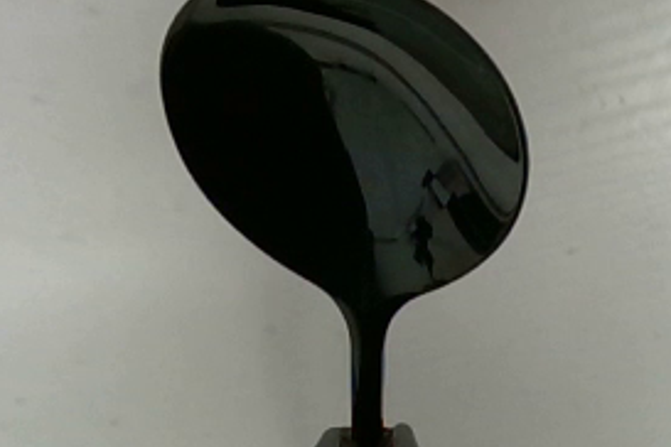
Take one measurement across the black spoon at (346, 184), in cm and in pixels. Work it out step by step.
True span ≈ 3.9 cm
Edge pixels: (254, 240), (507, 88)
Span in pixels = √((507 - 254)² + (240 - 88)²) = 295 px
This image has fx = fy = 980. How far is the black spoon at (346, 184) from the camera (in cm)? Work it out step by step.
Distance = focal length × true span / span in pixels = 980 × 3.9 / 295 = 13.0 cm
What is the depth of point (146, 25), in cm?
16.9
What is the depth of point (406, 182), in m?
0.13
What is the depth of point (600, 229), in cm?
18.6
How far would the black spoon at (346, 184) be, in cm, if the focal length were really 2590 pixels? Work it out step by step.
Distance = focal length × true span / span in pixels = 2590 × 3.9 / 295 = 34.2 cm
